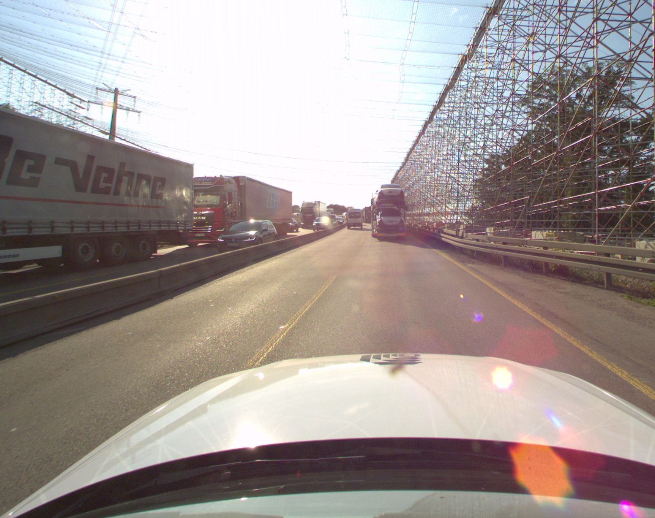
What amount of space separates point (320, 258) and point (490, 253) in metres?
6.33

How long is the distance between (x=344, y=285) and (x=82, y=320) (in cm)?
457

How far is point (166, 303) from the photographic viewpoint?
7.40 meters

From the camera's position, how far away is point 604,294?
20.8 feet

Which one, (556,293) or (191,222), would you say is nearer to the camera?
(556,293)

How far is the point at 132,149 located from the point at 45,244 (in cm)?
401

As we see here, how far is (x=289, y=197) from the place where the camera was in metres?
34.9

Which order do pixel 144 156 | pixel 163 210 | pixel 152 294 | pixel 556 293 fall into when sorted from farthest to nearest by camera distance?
1. pixel 163 210
2. pixel 144 156
3. pixel 152 294
4. pixel 556 293

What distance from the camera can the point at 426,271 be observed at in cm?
1022

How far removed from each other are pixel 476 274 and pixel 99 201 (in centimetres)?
1127

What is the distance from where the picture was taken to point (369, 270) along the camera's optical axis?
10.8 meters

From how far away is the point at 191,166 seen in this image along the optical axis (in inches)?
676

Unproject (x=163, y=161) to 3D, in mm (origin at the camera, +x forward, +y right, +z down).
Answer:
(15147, -6223, -3807)

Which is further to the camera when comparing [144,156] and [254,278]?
[144,156]

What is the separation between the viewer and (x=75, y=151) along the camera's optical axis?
11.3 m

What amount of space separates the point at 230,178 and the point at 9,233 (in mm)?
13590

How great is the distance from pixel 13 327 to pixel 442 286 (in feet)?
22.4

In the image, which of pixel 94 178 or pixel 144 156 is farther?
pixel 144 156

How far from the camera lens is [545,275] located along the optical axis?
874cm

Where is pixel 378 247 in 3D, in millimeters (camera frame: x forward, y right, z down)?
(18753, 2689, -595)

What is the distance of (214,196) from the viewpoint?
22.7 metres

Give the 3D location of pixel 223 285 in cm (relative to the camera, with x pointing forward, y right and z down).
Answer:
(891, -224, 56)

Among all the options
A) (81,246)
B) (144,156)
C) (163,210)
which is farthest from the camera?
(163,210)
